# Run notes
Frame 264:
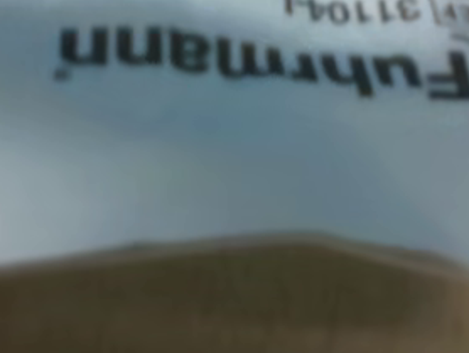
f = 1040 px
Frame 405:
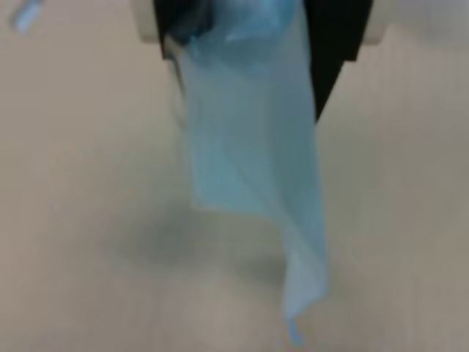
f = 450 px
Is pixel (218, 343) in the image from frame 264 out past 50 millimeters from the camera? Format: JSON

{"estimate": true}

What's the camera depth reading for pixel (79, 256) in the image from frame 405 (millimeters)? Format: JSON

{"estimate_mm": 169}

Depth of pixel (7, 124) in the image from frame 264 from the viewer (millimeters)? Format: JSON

{"estimate_mm": 76}

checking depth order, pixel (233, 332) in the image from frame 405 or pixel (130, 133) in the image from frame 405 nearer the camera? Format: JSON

{"estimate": "pixel (233, 332) in the image from frame 405"}

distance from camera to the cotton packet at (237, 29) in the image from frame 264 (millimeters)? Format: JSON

{"estimate_mm": 85}

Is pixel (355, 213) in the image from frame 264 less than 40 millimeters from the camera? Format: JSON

{"estimate": false}

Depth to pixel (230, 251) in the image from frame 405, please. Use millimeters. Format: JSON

{"estimate_mm": 172}

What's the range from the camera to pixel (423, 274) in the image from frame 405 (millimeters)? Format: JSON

{"estimate_mm": 168}

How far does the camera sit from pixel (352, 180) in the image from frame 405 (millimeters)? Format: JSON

{"estimate_mm": 192}

